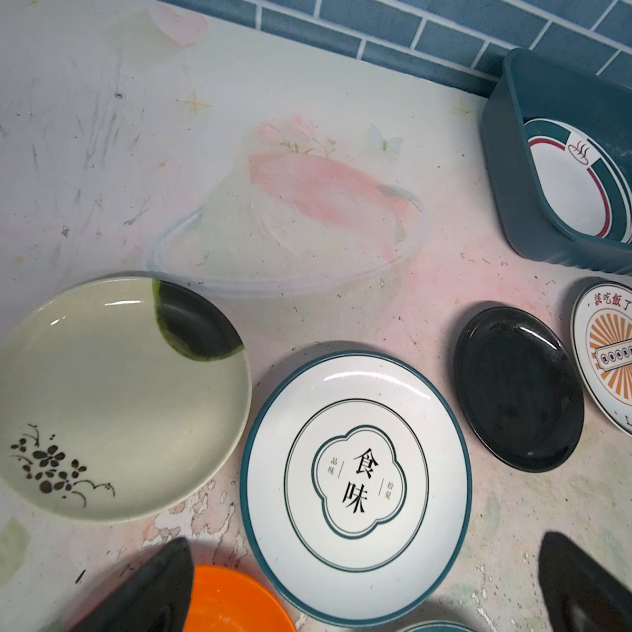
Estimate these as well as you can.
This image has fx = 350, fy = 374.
> Looking at the image, is the cream flower-sprig plate at 114,400 situated on the gripper's left or right?
(A) right
(B) left
B
> how far ahead of the gripper tips is the cream flower-sprig plate at 114,400 along its axis
(A) 8.3 cm
(B) 14.2 cm
(C) 4.8 cm
B
